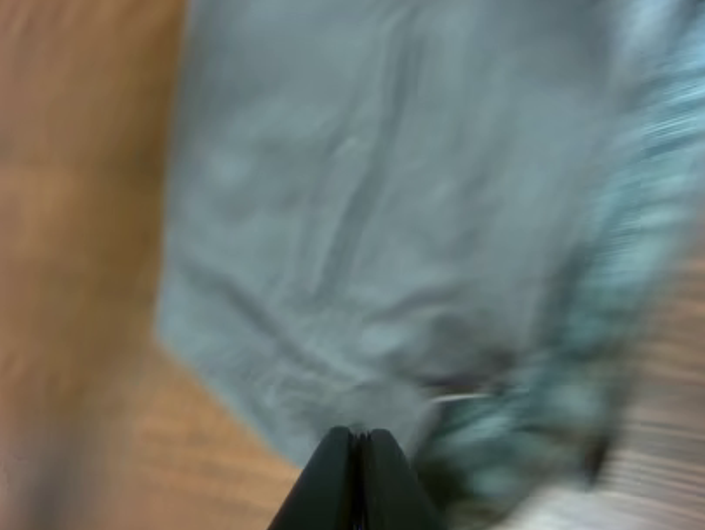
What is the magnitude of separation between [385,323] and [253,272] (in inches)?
3.61

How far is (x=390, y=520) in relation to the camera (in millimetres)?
64

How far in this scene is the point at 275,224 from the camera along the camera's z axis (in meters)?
0.331

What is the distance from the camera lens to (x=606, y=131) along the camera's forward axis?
0.241 m

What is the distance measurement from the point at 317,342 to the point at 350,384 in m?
0.030

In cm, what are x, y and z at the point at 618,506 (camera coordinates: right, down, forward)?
(12.2, 11.0, 25.8)

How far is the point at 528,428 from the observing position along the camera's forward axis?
273mm

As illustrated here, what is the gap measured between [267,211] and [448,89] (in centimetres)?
12.7

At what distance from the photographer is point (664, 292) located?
0.780ft

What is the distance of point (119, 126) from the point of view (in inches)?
15.22

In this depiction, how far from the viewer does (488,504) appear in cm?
28.9

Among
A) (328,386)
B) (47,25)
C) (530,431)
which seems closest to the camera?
(530,431)

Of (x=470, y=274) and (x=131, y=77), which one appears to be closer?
(x=470, y=274)

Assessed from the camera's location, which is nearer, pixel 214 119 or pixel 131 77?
pixel 214 119

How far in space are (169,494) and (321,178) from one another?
0.258 metres

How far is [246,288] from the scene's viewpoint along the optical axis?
1.143 ft

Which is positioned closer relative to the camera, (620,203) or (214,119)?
(620,203)

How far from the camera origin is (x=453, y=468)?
29.5 centimetres

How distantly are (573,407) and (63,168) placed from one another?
38.2 centimetres

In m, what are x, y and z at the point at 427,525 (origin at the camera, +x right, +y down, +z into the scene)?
(0.008, 0.028, 0.062)

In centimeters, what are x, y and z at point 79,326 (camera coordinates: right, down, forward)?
(-21.0, 4.7, 43.4)

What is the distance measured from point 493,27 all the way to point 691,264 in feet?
0.446

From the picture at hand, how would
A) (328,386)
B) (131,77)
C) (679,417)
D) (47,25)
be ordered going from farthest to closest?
(47,25), (131,77), (328,386), (679,417)
